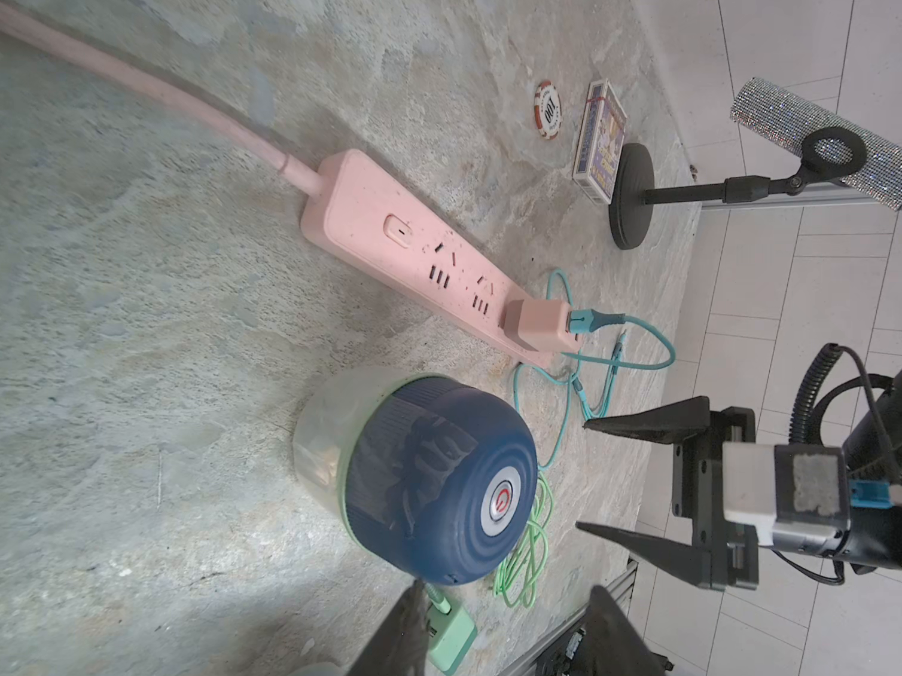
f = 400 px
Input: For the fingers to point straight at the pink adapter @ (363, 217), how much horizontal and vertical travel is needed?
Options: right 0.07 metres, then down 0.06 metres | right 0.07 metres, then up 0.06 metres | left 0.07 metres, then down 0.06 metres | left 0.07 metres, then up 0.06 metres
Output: left 0.07 metres, then up 0.06 metres
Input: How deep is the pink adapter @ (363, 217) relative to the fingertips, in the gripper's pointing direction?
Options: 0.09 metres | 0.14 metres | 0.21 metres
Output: 0.14 metres
